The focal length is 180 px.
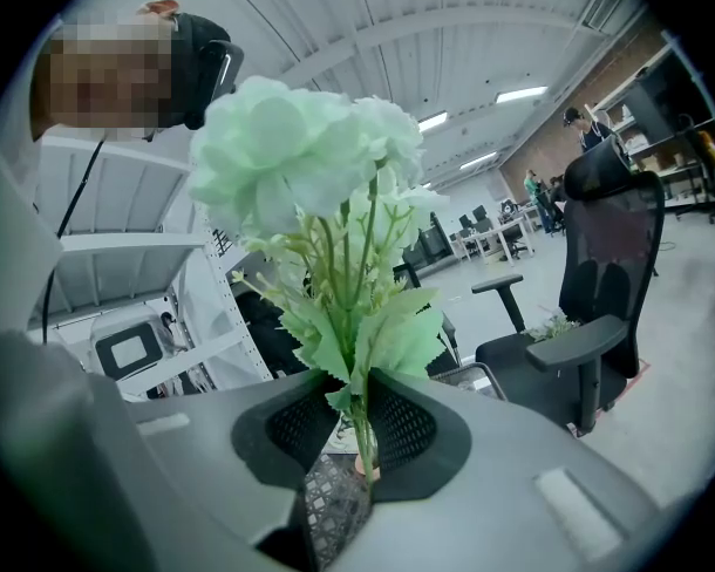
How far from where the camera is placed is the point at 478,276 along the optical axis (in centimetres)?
315.4

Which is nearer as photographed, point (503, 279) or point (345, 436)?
point (345, 436)

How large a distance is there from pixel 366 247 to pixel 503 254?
178.75 inches

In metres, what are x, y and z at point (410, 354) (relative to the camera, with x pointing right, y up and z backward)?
(0.035, -0.046, -0.112)

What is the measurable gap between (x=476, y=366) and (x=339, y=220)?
0.538 m

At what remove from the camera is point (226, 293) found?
63.5 centimetres

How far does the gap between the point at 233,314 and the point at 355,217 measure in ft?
2.461

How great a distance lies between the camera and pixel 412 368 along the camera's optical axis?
111 mm

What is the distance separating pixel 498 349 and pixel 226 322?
1.155m

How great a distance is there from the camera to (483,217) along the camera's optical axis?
3.111 meters

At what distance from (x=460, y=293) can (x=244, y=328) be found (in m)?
3.189

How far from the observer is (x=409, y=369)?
0.366ft

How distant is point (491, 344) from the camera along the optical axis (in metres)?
0.703

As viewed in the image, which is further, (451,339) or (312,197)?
(451,339)

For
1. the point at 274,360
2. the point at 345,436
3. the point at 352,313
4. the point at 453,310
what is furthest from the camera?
the point at 453,310

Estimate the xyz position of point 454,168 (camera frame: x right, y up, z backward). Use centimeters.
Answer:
(263.8, 320.7, -397.3)

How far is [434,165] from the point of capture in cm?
401.5

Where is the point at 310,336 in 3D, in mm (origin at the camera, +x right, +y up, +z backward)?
(-29, -32, -106)

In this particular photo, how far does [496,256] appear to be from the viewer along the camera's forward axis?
347.0 cm

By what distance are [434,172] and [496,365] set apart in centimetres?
520.0

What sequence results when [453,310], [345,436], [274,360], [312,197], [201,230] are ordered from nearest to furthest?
[312,197] → [345,436] → [201,230] → [274,360] → [453,310]

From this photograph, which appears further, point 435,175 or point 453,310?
point 435,175

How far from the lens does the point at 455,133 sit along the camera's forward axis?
2.696 metres
